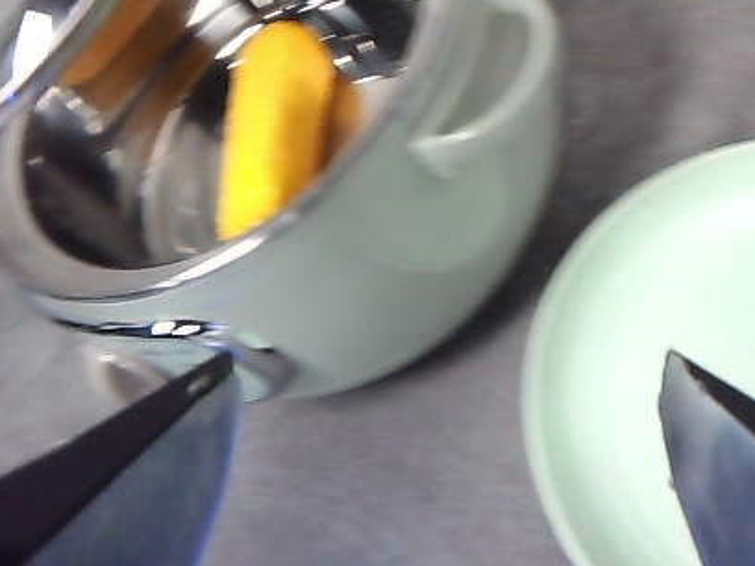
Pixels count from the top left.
If this image loads line by line from the top down, which of the steamer @ (382, 233) or the lid @ (21, 12) appears on screen first?
Options: the lid | the steamer
=> the lid
To swap the steamer @ (382, 233) and the lid @ (21, 12), which way should someone at the camera slide the steamer @ (382, 233), right or left?
Options: left | right
=> left
Looking from the camera, on which side of the lid @ (21, 12) would you fail to find the steamer @ (382, 233), right or left?
Options: right | left
=> left
In the camera image, which side of the yellow-orange corn @ (274, 123), right or left, is the one farther from the gripper?
Options: left | right
=> left
